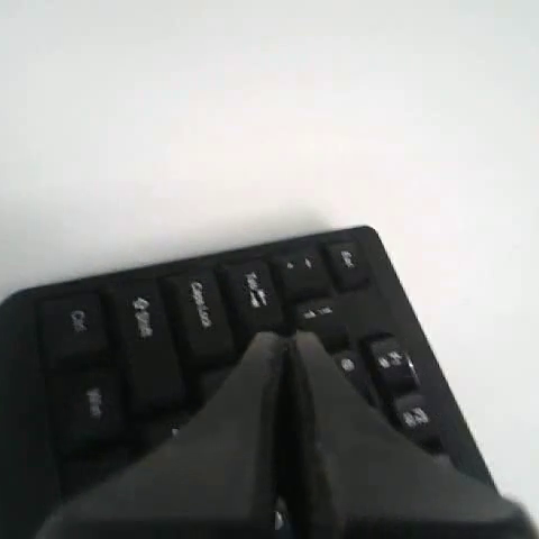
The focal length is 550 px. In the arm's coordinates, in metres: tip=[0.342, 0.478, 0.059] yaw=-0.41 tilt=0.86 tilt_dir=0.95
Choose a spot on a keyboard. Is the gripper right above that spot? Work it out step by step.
Keyboard: pixel (100, 364)
Spot straight below the gripper: (227, 445)
Error right in the picture ≈ -0.042 m
Error up in the picture ≈ 0.019 m
Picture right, in the arm's axes = (cos(yaw), sin(yaw)) = (cos(-0.41), sin(-0.41)) = (0.917, -0.399)
Picture up, in the arm's axes = (-sin(yaw), cos(yaw)) = (0.399, 0.917)
Move = error right * picture right + error up * picture up = -0.042 * (0.917, -0.399) + 0.019 * (0.399, 0.917) = (-0.031, 0.034) m
New position = tip + move = (0.342, 0.478) + (-0.031, 0.034) = (0.311, 0.512) m
Distance to move = sqrt((-0.031)^2 + 0.034^2) = 0.046 m
Lined up (within 0.02 m)? 0.046 >= 0.02, so no
